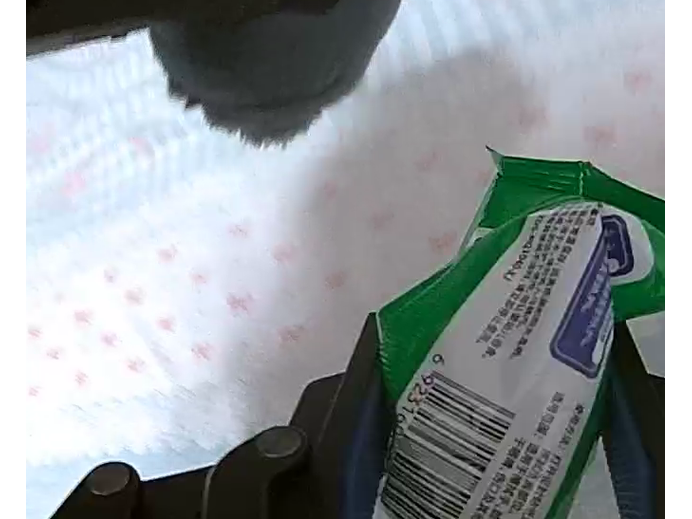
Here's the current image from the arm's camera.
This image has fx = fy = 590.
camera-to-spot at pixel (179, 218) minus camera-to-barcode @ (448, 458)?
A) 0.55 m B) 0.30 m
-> B)
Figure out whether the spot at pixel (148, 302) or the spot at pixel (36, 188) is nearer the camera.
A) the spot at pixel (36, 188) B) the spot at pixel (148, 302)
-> B)
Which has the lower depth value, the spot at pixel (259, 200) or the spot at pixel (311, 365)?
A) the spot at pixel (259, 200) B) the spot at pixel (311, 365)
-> B)
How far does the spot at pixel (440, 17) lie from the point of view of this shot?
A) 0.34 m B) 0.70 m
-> A)
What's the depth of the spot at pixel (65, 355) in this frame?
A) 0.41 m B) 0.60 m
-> A)
